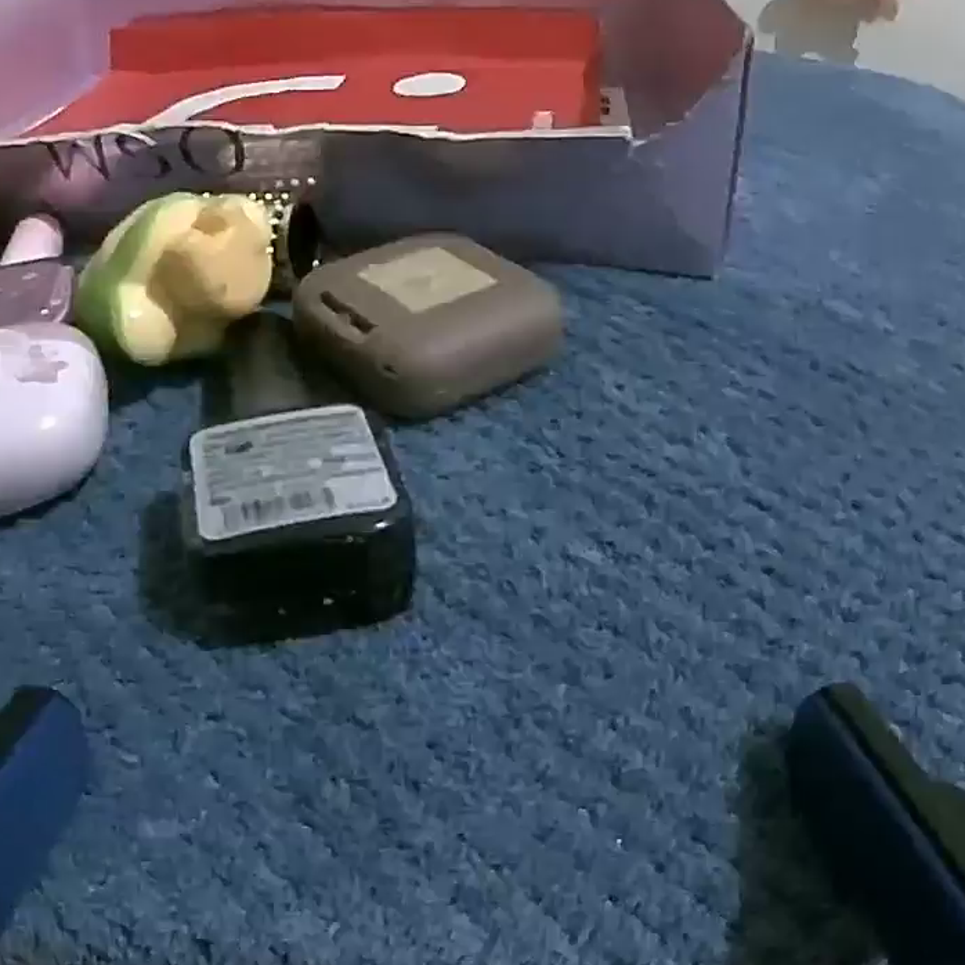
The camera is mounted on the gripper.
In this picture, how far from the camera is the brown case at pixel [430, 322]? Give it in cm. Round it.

Close to 16 cm.

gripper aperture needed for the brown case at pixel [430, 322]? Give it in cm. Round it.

Looks like 5 cm.

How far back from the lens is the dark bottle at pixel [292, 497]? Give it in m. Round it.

Somewhere near 0.12 m.

